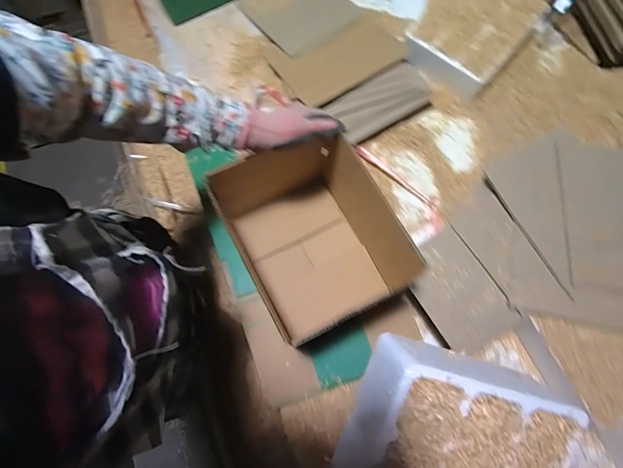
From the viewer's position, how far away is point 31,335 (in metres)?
0.20

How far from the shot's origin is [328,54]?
715 millimetres

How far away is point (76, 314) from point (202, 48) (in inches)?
27.24

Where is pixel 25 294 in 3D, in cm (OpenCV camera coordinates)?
(-16.3, 3.4, 19.5)

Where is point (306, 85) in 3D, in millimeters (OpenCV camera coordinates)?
(-12, -313, 722)

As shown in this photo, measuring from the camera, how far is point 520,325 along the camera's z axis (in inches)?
20.43

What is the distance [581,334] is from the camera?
0.51 metres

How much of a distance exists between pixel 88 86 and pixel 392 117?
1.662 ft

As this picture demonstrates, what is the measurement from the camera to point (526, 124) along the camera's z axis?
2.199ft

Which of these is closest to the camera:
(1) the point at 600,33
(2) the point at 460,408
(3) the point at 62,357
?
(3) the point at 62,357

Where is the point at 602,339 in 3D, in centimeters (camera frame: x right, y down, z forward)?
(42.4, 15.4, 50.0)

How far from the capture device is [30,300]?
0.20m

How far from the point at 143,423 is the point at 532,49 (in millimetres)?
930

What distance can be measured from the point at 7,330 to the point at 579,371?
650 mm

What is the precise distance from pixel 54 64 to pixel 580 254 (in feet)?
2.25

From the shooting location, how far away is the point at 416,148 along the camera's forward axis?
0.67 m

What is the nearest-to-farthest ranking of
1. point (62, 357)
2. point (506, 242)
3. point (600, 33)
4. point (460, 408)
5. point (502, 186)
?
1. point (62, 357)
2. point (460, 408)
3. point (506, 242)
4. point (502, 186)
5. point (600, 33)

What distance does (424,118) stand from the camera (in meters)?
0.70

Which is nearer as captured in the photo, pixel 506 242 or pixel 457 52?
pixel 506 242

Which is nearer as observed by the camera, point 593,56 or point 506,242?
point 506,242

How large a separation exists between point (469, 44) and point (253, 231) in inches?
21.56

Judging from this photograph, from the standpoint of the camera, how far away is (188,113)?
14.80 inches

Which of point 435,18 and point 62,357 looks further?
point 435,18
